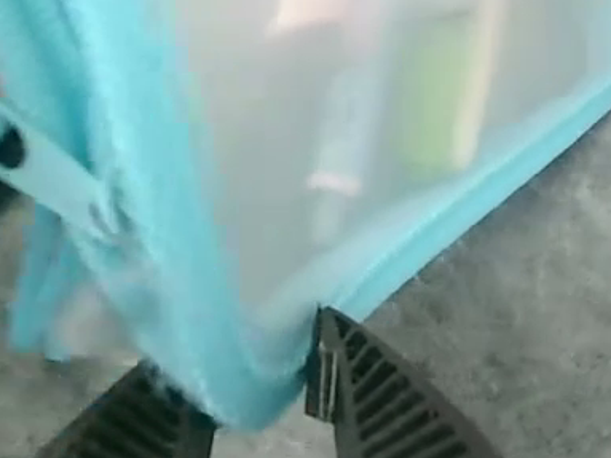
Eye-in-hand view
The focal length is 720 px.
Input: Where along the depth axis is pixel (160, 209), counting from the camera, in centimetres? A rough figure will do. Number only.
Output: 10
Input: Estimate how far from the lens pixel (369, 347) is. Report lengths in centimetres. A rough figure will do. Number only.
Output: 12
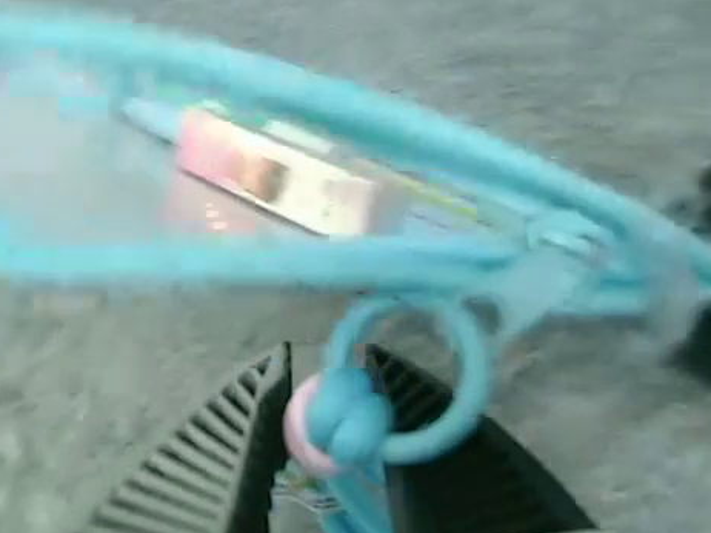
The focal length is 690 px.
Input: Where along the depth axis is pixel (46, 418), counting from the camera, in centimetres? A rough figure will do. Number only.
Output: 20
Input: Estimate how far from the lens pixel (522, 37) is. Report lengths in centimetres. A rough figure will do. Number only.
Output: 27
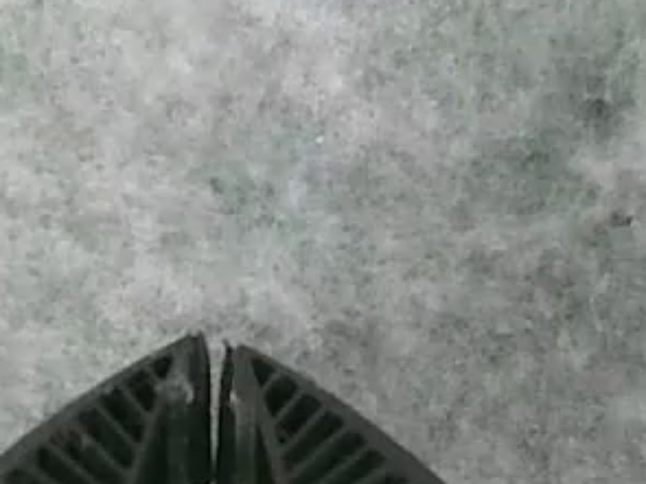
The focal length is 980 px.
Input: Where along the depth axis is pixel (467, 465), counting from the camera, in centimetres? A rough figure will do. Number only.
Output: 15
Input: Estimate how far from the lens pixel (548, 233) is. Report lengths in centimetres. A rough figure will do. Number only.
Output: 15
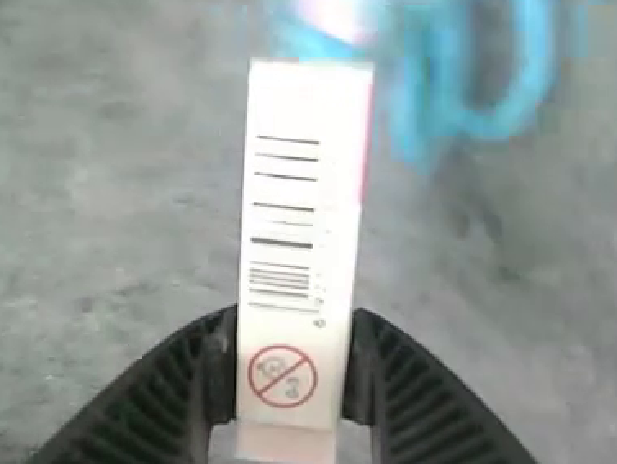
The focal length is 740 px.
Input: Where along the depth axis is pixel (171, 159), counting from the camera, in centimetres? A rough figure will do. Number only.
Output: 19
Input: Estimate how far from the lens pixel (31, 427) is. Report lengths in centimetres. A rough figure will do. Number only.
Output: 21
